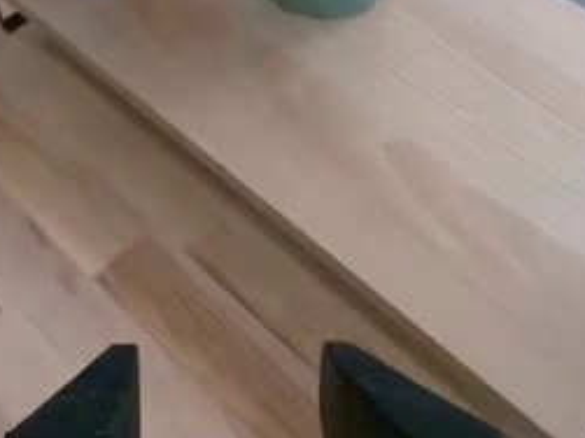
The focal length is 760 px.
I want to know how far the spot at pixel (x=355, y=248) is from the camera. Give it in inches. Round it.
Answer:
Its depth is about 13 inches.
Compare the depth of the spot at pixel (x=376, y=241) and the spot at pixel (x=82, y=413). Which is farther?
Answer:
The more distant is the spot at pixel (x=376, y=241).
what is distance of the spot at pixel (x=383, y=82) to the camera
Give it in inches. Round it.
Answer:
Depth: 15 inches.
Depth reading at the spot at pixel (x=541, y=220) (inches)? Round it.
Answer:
It's 14 inches away.
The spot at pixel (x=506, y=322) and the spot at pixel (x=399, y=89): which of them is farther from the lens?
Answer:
The spot at pixel (x=399, y=89), by depth.
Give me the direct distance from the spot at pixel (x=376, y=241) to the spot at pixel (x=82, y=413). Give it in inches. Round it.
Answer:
It's about 11 inches.
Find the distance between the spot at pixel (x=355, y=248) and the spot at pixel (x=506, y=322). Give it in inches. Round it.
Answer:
Close to 3 inches.
